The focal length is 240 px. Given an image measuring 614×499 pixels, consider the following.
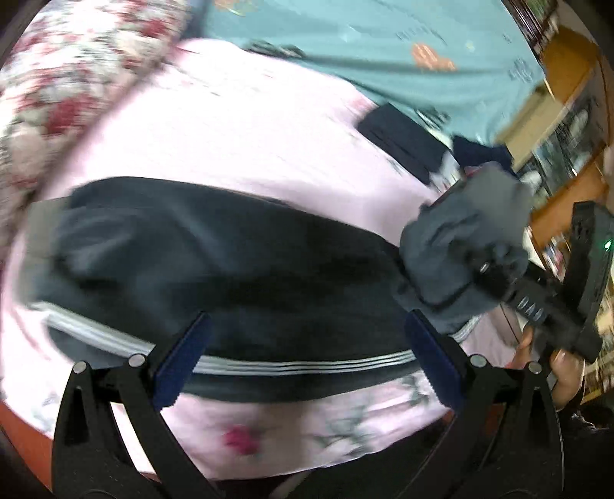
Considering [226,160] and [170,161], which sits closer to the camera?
[170,161]

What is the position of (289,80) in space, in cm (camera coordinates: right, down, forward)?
(-4.6, -41.5, 49.4)

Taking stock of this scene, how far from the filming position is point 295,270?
211mm

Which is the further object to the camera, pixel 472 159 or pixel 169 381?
pixel 472 159

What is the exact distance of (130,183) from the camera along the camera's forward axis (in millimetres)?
171

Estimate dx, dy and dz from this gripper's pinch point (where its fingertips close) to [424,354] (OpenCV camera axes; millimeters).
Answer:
(48, 11, -50)

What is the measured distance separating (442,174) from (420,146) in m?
0.088

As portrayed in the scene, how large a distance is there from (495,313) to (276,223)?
477 millimetres

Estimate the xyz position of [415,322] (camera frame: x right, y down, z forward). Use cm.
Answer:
(4.9, 3.6, 9.5)

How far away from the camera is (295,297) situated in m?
0.197

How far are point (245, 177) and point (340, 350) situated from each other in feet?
0.788

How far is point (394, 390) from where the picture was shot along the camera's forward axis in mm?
200

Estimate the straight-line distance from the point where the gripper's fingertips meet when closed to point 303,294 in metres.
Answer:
0.071

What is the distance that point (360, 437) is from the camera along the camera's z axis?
0.159 metres

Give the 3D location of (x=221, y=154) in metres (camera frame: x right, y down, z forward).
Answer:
(-0.122, -0.127, 0.303)

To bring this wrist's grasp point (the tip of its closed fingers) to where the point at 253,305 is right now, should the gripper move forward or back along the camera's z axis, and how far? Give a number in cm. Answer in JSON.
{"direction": "forward", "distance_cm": 4.8}

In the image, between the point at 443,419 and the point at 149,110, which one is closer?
the point at 443,419

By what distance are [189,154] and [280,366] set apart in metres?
0.286

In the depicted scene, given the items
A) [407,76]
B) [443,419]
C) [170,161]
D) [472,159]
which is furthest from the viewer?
[407,76]

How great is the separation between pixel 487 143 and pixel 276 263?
105.7 centimetres

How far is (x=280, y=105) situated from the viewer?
0.429m

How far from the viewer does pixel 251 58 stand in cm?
45.1

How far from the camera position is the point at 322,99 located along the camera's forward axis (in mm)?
509

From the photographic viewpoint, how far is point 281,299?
19.1cm

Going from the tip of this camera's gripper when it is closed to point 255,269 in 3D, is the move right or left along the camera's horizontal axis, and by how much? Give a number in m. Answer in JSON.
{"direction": "left", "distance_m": 0.044}

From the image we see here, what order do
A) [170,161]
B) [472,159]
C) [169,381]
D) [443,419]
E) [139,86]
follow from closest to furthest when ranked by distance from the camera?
1. [169,381]
2. [443,419]
3. [170,161]
4. [139,86]
5. [472,159]

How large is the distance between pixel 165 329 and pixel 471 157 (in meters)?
0.712
